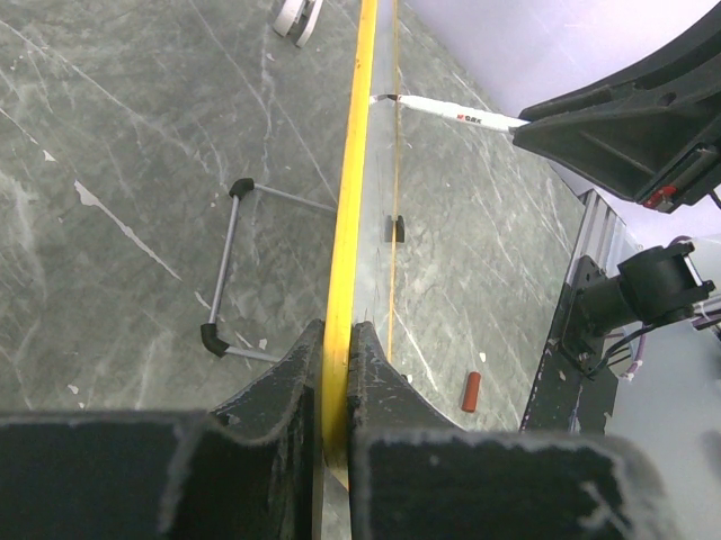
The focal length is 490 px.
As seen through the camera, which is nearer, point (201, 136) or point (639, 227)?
point (201, 136)

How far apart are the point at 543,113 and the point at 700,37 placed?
0.081 meters

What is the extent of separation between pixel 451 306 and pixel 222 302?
0.807 feet

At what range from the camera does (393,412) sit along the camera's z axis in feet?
0.257

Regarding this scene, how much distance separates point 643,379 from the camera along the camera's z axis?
2.218ft

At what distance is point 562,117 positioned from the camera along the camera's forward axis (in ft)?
0.905

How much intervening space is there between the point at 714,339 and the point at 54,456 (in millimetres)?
1104

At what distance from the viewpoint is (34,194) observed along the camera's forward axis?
320mm

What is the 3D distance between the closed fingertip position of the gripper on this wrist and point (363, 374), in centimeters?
5.3

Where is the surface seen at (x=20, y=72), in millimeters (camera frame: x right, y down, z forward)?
(-246, -143, 350)

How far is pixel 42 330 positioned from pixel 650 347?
770 mm

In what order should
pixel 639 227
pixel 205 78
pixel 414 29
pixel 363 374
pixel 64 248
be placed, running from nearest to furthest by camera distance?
pixel 363 374
pixel 64 248
pixel 205 78
pixel 414 29
pixel 639 227

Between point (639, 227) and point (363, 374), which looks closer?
point (363, 374)

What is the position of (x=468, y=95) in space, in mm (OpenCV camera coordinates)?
(162, -262, 728)

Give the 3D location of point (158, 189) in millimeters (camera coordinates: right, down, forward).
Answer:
(-156, -62, 374)

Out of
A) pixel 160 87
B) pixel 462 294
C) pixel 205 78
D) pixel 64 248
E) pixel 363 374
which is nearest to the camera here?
pixel 363 374

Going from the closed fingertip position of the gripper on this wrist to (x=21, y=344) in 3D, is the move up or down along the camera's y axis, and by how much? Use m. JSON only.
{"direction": "down", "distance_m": 0.026}

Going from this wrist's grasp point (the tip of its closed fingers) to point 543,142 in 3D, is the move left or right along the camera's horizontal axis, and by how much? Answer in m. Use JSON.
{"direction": "right", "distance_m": 0.115}

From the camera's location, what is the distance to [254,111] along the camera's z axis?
46.4 cm

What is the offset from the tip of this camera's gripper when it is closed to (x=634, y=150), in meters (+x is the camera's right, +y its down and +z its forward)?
(0.159, -0.085, 0.120)

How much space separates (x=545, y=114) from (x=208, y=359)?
0.893ft

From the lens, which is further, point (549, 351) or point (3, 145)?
point (549, 351)

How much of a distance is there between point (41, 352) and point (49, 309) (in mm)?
27

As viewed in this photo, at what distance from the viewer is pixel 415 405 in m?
0.082

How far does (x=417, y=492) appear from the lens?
3.0 cm

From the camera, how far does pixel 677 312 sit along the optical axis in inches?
21.22

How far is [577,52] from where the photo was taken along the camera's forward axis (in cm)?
72.9
